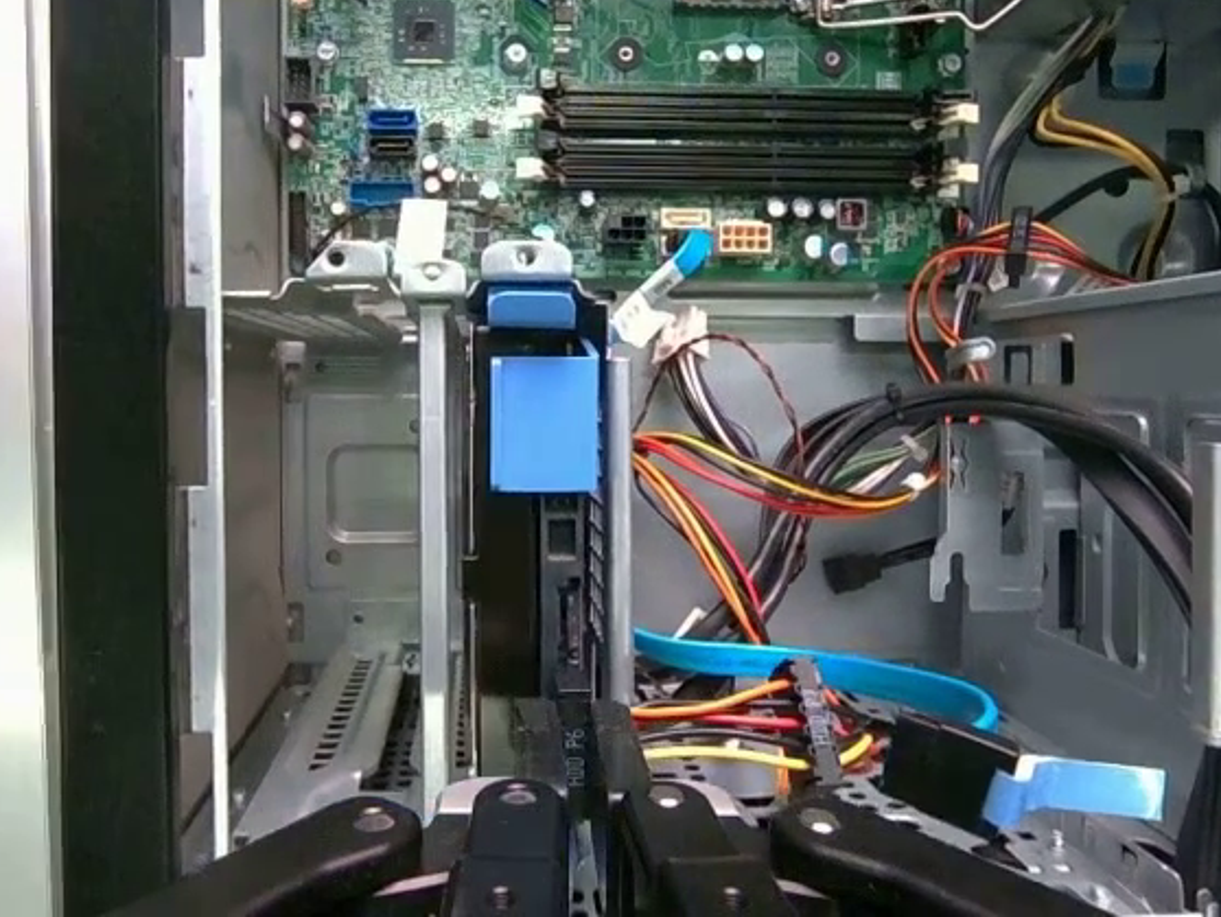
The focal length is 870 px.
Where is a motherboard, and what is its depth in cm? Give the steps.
Pixel: (576, 53)
Edge pixels: (287, 75), (961, 75)
Apparent size = 961 - 287 = 674 px
Real size ≈ 24.4 cm
Distance = focal length * real size / apparent size = 870 * 24.4 / 674 = 31.5 cm
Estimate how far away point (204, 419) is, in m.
0.16
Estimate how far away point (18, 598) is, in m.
0.15
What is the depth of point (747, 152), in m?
0.31
